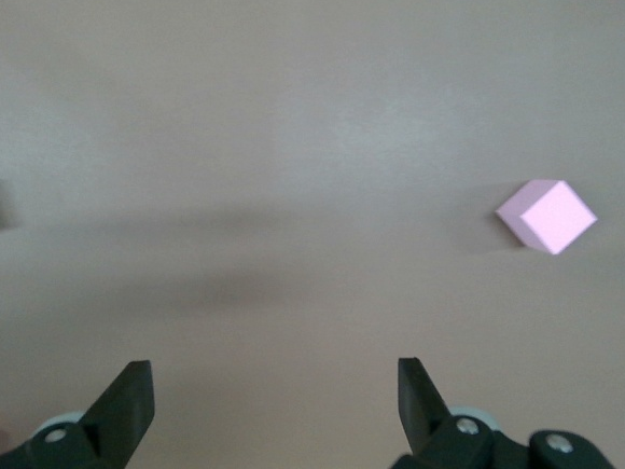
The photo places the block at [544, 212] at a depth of 45.5 cm.
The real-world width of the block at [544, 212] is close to 8.2 cm.
